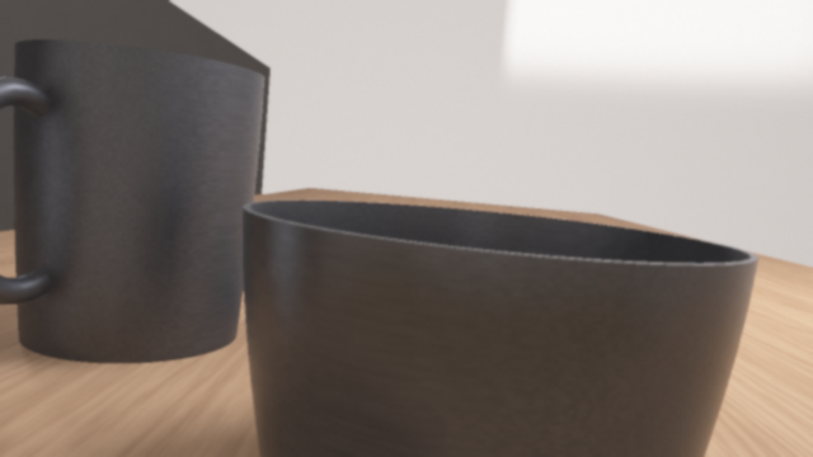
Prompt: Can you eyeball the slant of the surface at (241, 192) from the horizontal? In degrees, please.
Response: Approximately 88 degrees.

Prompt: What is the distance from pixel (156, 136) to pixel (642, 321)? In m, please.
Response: Approximately 0.192 meters.

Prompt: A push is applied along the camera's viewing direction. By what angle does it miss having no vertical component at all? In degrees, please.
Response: Approximately 5 degrees.

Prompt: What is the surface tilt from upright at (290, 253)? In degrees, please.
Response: Approximately 3 degrees.

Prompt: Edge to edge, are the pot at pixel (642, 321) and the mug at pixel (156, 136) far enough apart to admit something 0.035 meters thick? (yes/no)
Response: Yes.

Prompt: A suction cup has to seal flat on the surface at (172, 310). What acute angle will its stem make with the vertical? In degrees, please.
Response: Approximately 87 degrees.

